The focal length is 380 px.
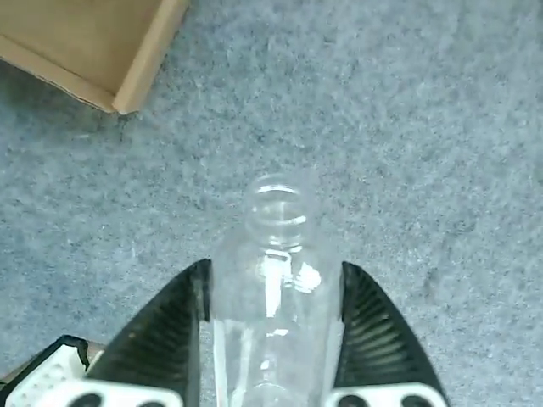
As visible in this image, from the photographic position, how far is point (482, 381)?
0.983ft

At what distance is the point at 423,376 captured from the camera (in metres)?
0.08

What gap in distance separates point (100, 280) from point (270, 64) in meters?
0.17

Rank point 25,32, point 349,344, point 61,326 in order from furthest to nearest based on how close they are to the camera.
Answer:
point 61,326 > point 25,32 > point 349,344

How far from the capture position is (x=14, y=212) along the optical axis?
231 mm

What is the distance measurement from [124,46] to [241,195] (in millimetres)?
107

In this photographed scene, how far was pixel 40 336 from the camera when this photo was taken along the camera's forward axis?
0.25 meters

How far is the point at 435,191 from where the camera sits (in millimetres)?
257

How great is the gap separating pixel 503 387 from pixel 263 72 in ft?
0.99

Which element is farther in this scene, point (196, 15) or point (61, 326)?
point (61, 326)

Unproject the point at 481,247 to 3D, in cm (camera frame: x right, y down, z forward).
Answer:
(14.1, 3.1, 27.1)

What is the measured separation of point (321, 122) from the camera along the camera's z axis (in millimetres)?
237

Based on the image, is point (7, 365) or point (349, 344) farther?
point (7, 365)

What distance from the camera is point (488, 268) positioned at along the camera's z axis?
276 mm

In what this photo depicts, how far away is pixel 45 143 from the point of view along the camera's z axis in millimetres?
223

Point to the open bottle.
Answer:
(276, 246)

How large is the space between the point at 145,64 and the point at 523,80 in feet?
0.75

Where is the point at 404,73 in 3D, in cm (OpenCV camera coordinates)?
(7.6, -8.0, 23.5)
